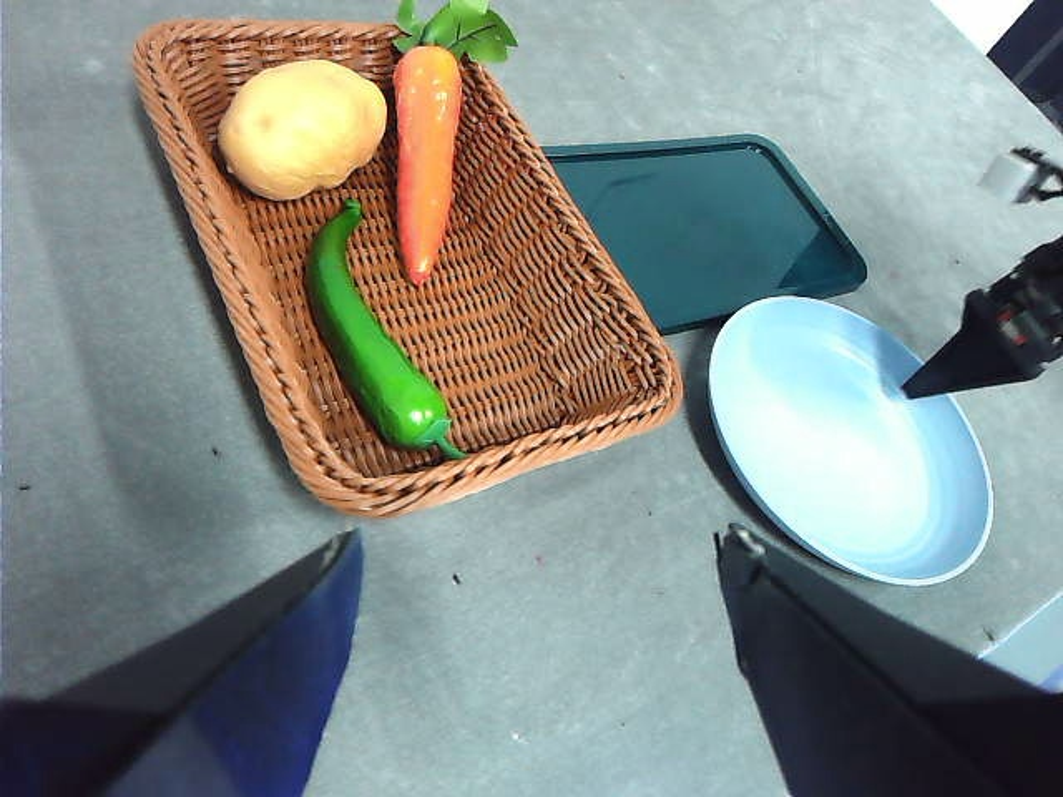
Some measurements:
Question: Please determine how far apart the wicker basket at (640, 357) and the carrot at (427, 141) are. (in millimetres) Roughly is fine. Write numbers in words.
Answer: One hundred seventy millimetres

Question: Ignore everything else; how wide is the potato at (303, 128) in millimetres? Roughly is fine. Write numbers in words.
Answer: Ninety-one millimetres

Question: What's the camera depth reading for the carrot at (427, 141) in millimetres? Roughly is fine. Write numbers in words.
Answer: Four hundred twenty-one millimetres

